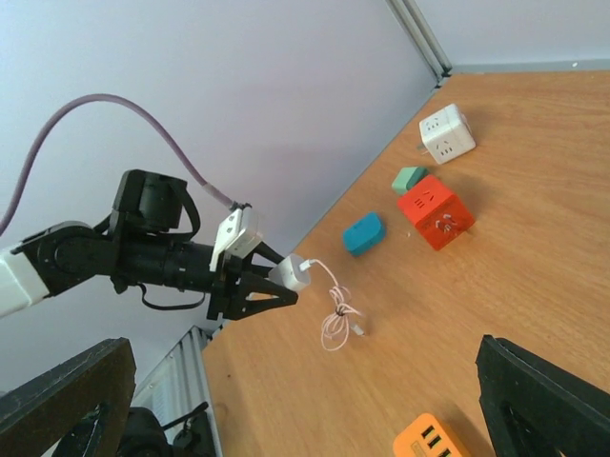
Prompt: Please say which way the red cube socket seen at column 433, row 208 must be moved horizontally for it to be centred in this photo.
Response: left

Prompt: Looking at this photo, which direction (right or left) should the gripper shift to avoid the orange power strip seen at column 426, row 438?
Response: left

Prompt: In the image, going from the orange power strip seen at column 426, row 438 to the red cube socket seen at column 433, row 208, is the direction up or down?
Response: up

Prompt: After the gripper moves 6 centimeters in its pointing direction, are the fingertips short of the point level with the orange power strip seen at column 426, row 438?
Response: Yes

